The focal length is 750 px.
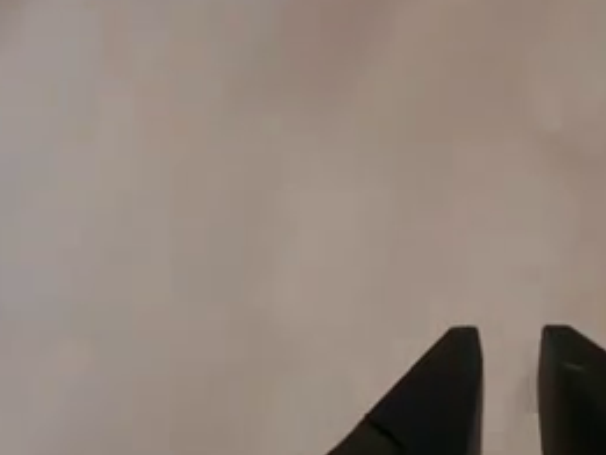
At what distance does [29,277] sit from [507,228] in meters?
0.17

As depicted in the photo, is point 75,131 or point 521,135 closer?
point 521,135

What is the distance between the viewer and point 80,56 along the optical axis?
0.31 meters

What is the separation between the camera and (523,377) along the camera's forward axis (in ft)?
0.79

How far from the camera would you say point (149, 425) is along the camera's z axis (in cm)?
25.6

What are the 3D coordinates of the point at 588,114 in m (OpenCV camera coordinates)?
(0.108, -0.043, 0.271)

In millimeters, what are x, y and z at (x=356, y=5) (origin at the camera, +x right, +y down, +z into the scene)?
(22, -89, 303)

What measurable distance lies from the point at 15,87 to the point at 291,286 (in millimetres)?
136

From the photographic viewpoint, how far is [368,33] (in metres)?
0.30

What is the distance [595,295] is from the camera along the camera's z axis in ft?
0.81

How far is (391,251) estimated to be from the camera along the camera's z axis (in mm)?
264

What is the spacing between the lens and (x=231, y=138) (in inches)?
11.40

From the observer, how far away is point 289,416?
0.819 ft

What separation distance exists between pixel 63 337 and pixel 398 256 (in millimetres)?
117

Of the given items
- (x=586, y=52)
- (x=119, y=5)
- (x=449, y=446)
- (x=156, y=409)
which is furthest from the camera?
(x=119, y=5)

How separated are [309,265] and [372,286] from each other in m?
0.02

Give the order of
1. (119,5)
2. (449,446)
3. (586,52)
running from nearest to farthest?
(449,446), (586,52), (119,5)

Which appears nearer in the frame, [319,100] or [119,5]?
[319,100]

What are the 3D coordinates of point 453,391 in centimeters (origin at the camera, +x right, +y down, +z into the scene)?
(1.7, 1.8, 8.2)

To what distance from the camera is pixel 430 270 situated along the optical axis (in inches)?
10.23

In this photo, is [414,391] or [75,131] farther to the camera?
[75,131]

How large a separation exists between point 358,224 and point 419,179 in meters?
0.03

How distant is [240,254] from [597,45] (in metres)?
0.16
